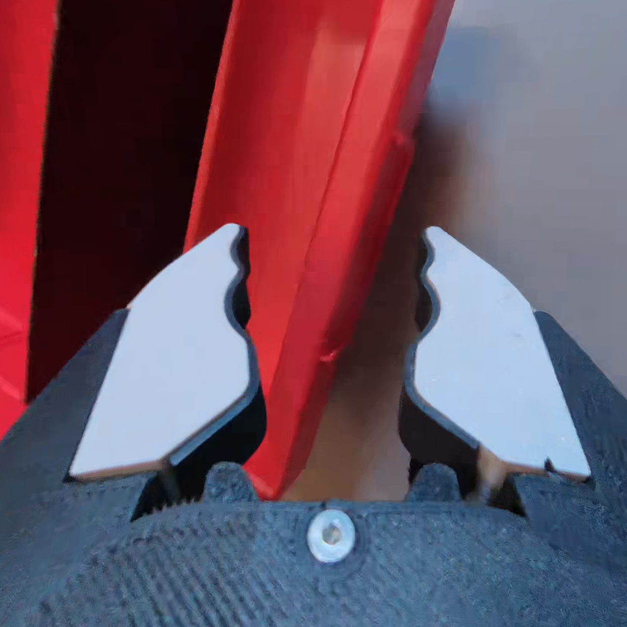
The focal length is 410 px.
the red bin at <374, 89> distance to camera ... 4.2 inches.
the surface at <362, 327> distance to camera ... 7.4 inches.
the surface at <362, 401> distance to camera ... 7.8 inches.
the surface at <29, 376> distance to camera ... 6.7 inches.
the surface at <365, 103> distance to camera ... 4.3 inches.
